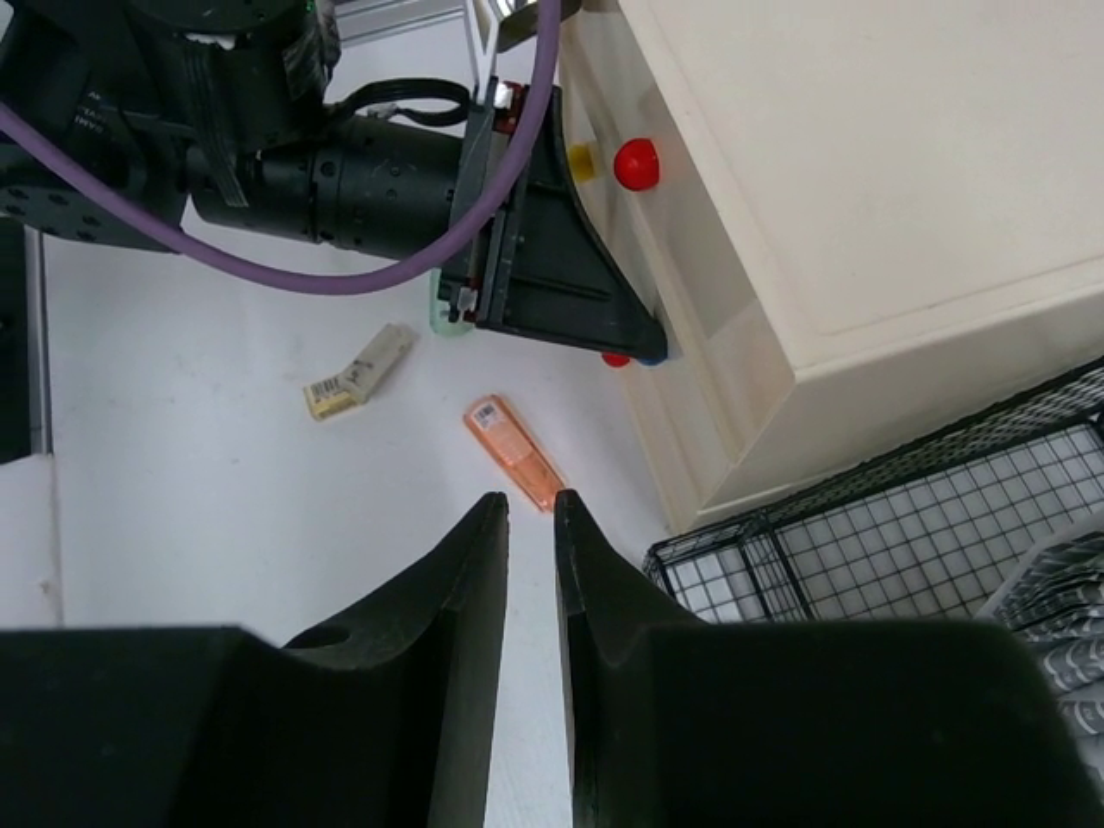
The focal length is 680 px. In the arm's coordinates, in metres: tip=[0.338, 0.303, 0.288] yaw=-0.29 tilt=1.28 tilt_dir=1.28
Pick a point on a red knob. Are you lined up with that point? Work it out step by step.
Red knob: pixel (639, 159)
Going straight down, the gripper lands at: (551, 632)
Offset right in the image ≈ 0.037 m
Offset up in the image ≈ 0.143 m
Image right, in the arm's axes = (cos(yaw), sin(yaw)) = (cos(-0.29), sin(-0.29)) = (0.958, -0.286)
Image up, in the arm's axes = (-sin(yaw), cos(yaw)) = (0.286, 0.958)
Move = offset right × image right + offset up × image up = 0.037 × (0.958, -0.286) + 0.143 × (0.286, 0.958) = (0.076, 0.126) m
New position = tip + move = (0.338, 0.303) + (0.076, 0.126) = (0.414, 0.429) m
Length of the move = √(0.076² + 0.126²) = 0.147 m
Lined up (within 0.02 m)? 0.147 ≥ 0.02, so no
